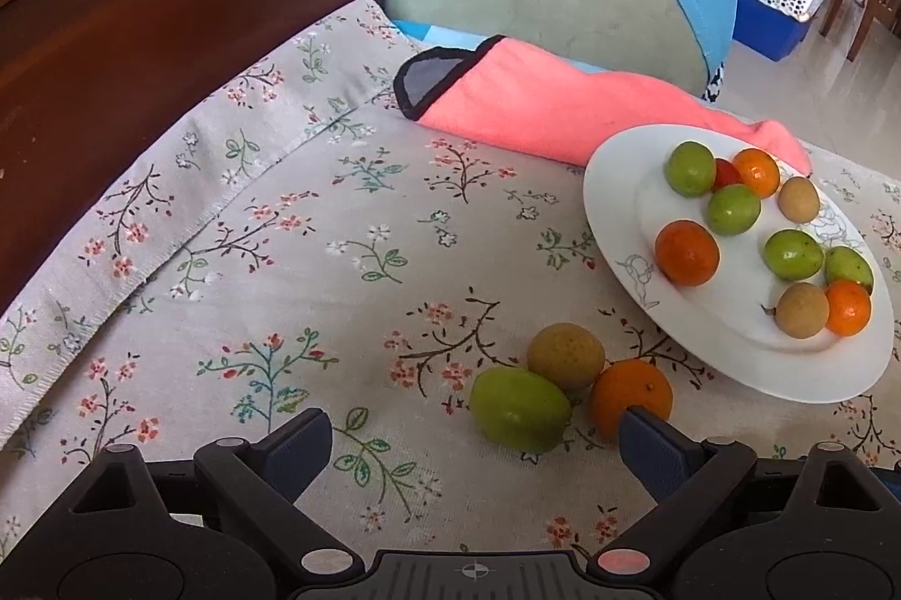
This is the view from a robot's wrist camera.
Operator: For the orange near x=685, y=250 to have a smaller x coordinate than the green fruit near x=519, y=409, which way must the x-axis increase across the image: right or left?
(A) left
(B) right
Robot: (A)
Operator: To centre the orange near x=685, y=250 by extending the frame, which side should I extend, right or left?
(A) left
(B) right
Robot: (B)
